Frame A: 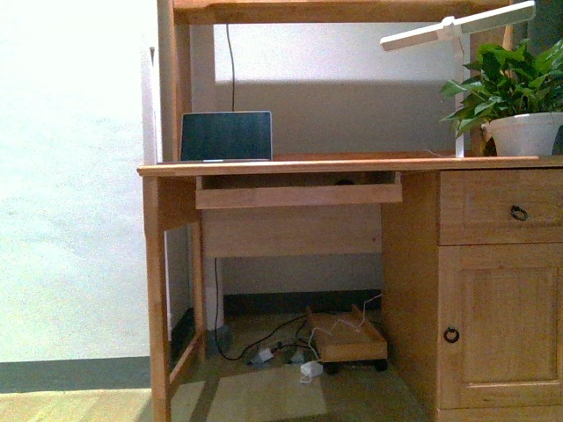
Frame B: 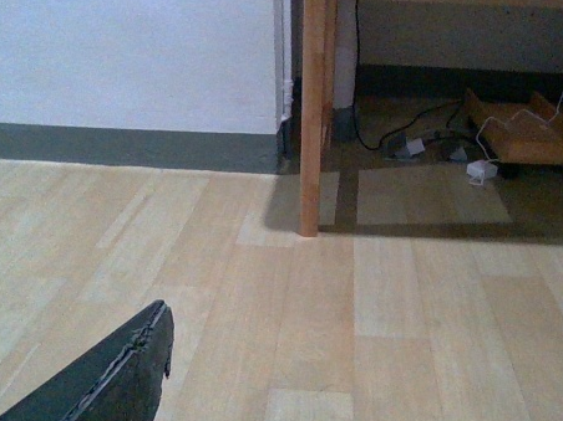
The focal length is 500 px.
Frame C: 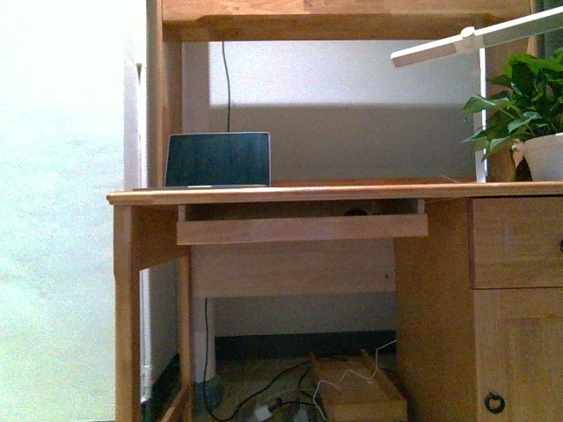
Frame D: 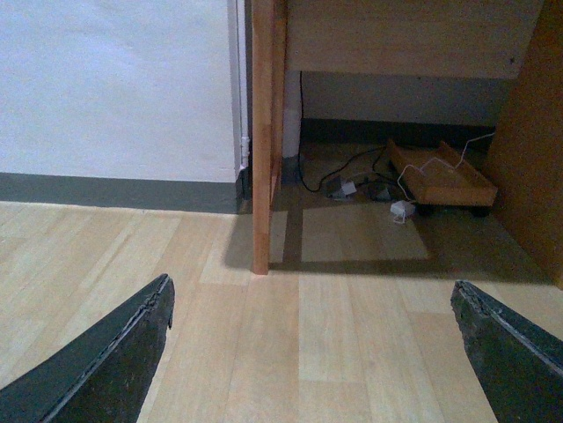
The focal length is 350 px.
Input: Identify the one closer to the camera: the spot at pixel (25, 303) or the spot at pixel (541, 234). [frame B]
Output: The spot at pixel (25, 303)
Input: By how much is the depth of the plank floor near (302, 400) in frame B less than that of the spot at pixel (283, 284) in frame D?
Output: 15.7 cm
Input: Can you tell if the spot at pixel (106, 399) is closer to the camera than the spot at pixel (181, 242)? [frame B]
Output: Yes
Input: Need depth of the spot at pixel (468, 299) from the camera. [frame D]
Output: 9.3 cm
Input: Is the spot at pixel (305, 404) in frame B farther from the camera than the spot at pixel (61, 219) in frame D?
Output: No
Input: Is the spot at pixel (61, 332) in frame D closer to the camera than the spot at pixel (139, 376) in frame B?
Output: No
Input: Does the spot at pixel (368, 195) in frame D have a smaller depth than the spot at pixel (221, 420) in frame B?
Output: No
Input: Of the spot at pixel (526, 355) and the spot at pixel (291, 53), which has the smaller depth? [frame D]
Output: The spot at pixel (526, 355)
